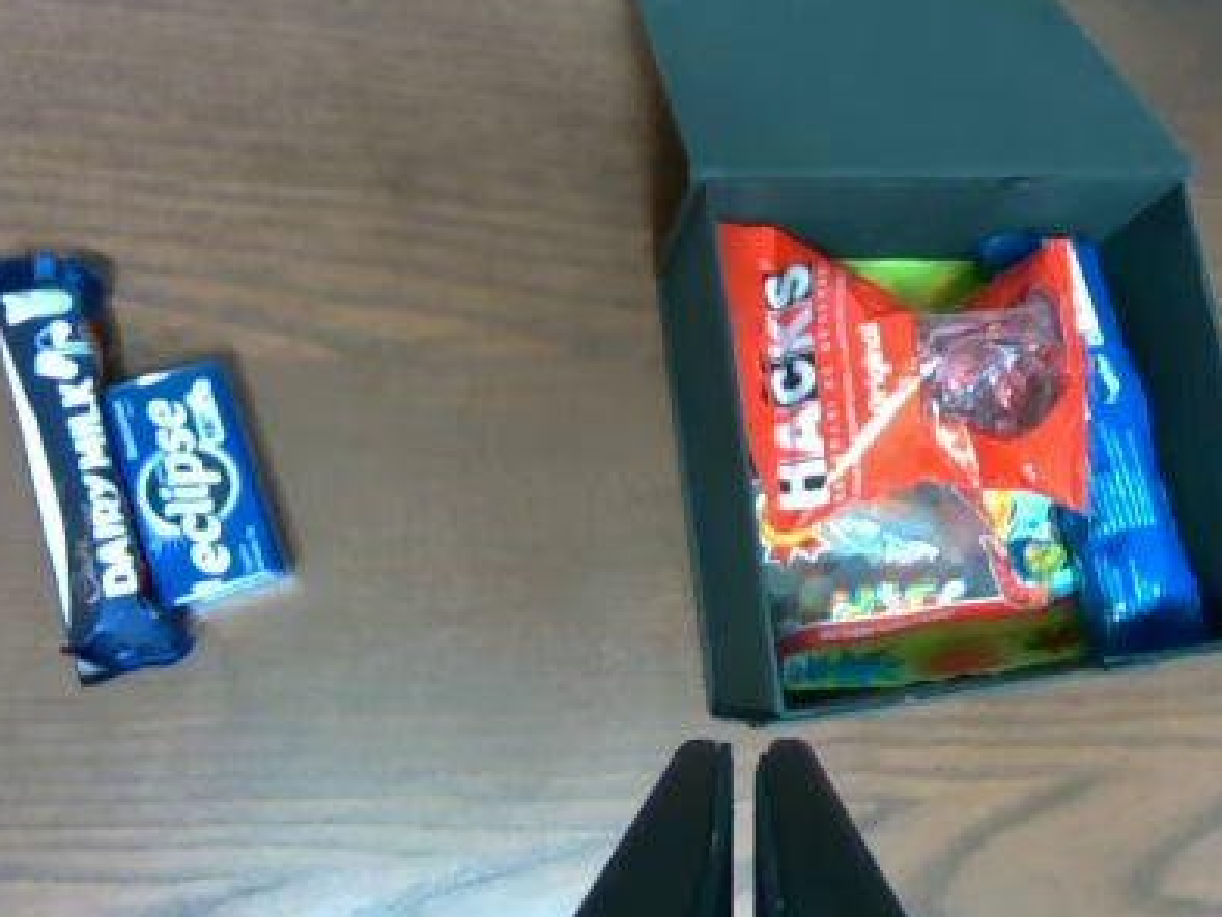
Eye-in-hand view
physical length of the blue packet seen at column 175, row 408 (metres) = 0.08
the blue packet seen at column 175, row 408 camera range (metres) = 0.34
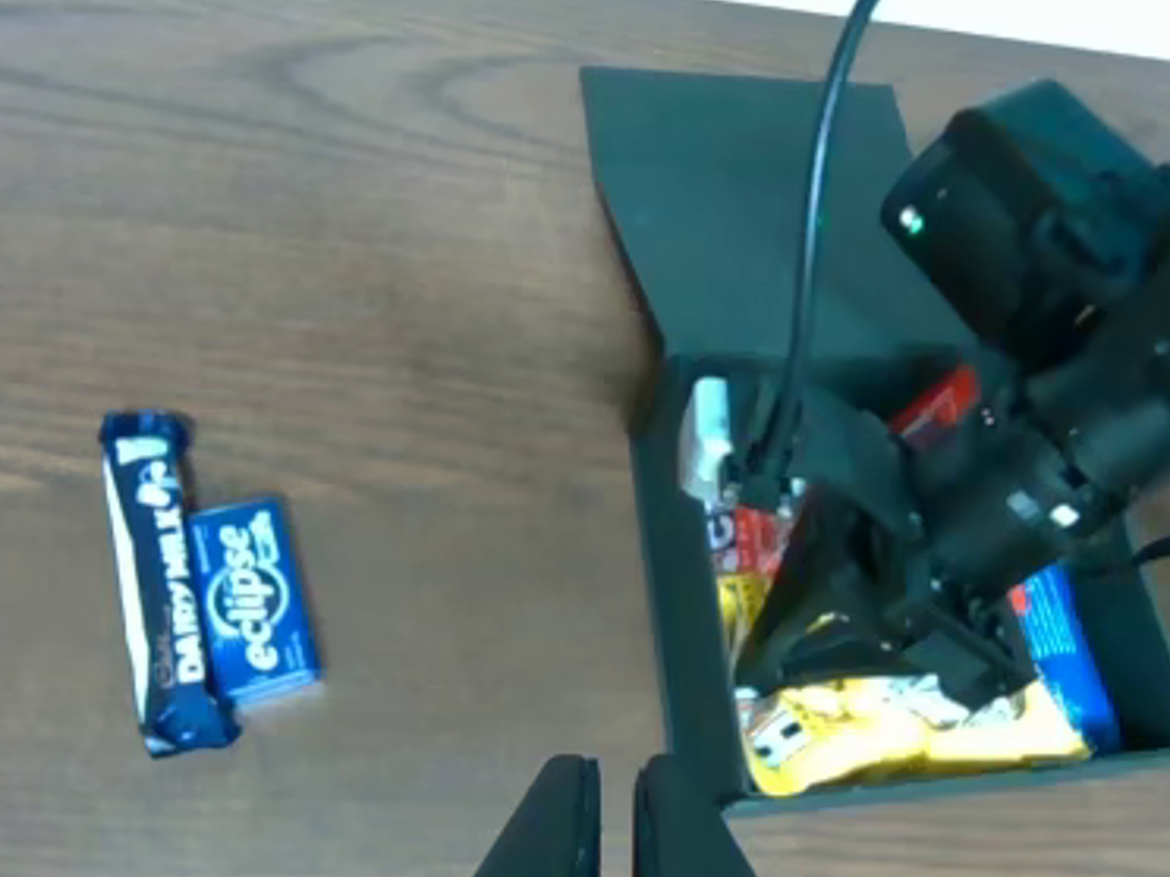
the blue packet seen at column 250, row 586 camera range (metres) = 0.41
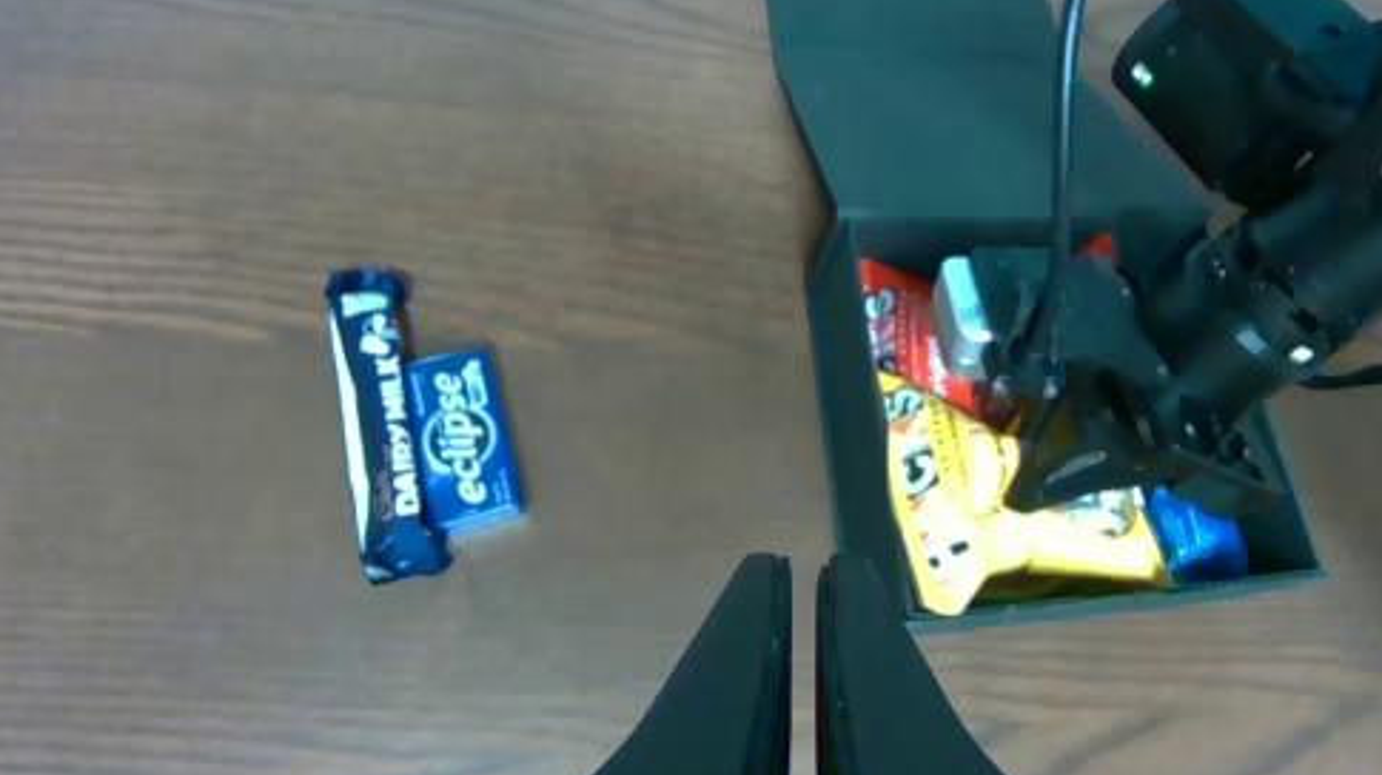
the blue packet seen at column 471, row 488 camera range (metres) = 0.40
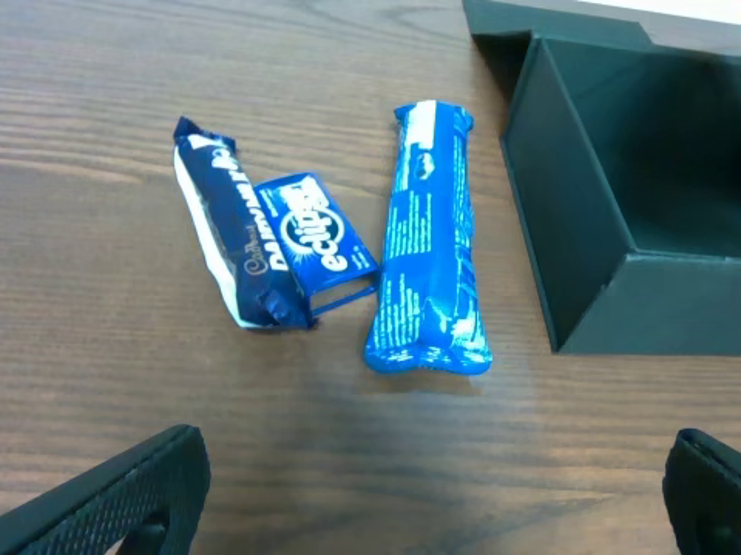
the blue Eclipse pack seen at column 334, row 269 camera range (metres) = 0.24
